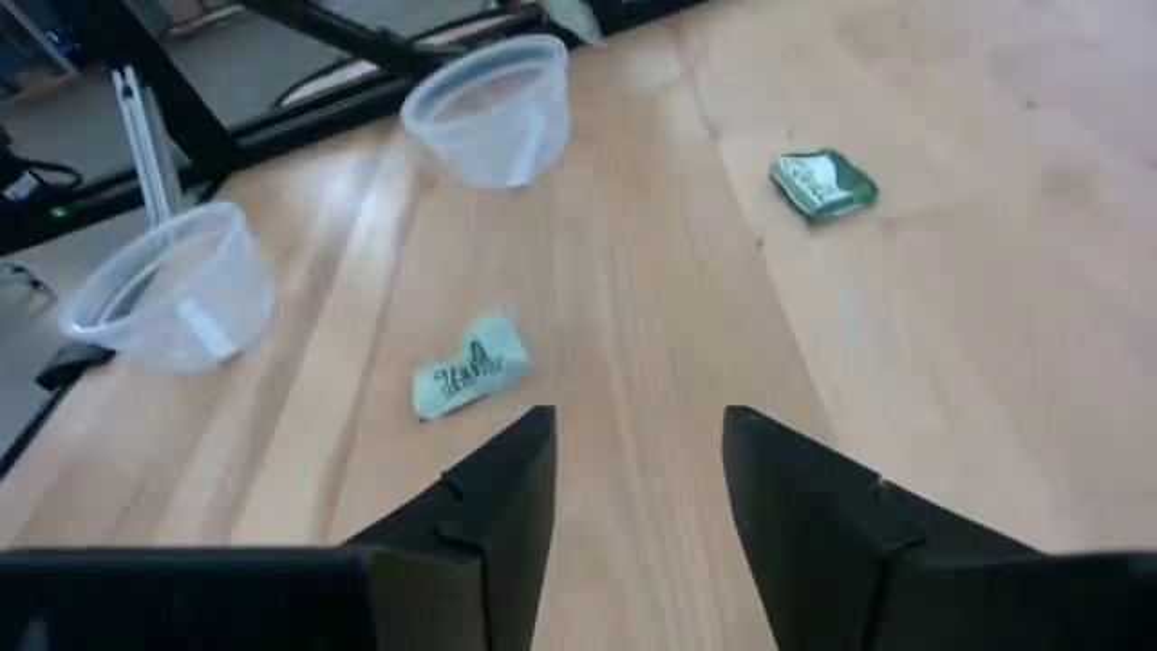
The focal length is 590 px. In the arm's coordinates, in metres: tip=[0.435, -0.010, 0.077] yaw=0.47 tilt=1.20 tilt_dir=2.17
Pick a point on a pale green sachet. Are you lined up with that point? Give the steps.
Pale green sachet: pixel (452, 382)
Spot straight below the gripper: (715, 597)
Error right in the image: about -0.095 m
Error up in the image: about 0.099 m
Image right, in the arm's axes = (cos(yaw), sin(yaw)) = (cos(0.47), sin(0.47)) = (0.892, 0.453)
Image up, in the arm's axes = (-sin(yaw), cos(yaw)) = (-0.453, 0.892)
Move = error right * image right + error up * image up = -0.095 * (0.892, 0.453) + 0.099 * (-0.453, 0.892) = (-0.130, 0.045) m
Goal = tip + move = (0.435, -0.010) + (-0.130, 0.045) = (0.305, 0.035) m
Length of the move = sqrt((-0.130)^2 + 0.045^2) = 0.138 m
Lined up (within 0.02 m)? 0.138 >= 0.02, so no
